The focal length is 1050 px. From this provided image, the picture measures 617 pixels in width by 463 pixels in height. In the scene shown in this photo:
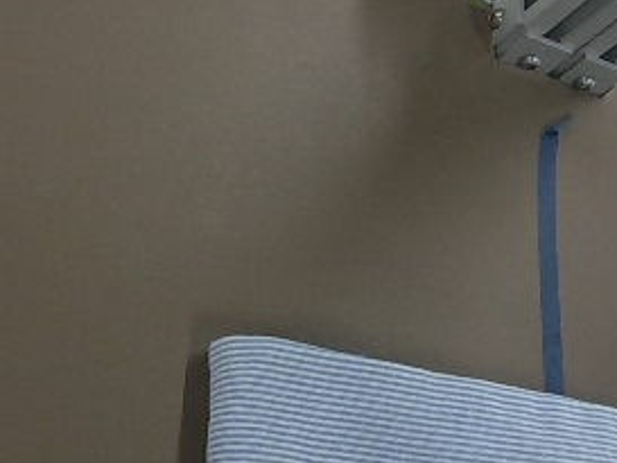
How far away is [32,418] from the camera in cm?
33.8

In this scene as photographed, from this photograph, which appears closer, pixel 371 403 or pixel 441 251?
pixel 371 403

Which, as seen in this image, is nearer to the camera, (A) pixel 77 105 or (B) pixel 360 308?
(A) pixel 77 105

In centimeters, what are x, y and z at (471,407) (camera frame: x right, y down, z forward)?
(6.2, 6.7, 41.1)

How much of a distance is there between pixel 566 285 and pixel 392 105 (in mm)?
109

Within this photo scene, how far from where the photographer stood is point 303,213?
0.42m

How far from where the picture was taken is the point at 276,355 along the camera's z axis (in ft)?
1.25

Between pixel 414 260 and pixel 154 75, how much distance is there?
0.13m

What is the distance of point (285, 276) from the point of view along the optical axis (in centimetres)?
40.6

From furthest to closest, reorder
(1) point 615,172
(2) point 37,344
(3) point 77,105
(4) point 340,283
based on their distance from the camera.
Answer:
1. (1) point 615,172
2. (4) point 340,283
3. (3) point 77,105
4. (2) point 37,344

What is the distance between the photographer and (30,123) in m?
0.38

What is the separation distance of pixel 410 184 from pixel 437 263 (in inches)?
1.42

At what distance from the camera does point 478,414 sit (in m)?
0.41

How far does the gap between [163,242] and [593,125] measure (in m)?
0.24

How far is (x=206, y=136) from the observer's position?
413 mm

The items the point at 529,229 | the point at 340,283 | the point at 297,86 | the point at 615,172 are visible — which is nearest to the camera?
the point at 340,283

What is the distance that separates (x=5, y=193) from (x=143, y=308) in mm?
64

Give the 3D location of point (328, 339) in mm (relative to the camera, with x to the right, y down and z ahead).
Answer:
(8, 41, 404)

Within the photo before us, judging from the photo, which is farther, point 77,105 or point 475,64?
point 475,64

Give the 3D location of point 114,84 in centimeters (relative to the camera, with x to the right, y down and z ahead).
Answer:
(-7.5, -5.7, 40.2)

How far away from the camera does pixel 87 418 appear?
0.35 m

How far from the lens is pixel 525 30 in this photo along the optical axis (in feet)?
1.59

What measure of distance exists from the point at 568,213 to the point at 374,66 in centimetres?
11.1
